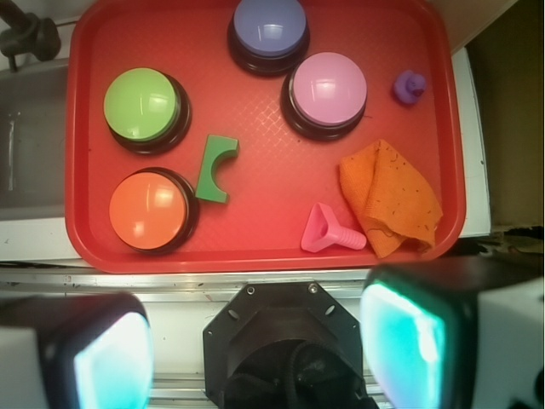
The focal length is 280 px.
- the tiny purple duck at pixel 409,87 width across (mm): 30
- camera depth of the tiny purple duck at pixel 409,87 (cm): 29
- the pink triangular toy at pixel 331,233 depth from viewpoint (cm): 26
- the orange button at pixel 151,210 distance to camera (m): 0.25
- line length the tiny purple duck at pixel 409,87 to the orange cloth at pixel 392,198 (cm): 13
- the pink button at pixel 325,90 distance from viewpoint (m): 0.27
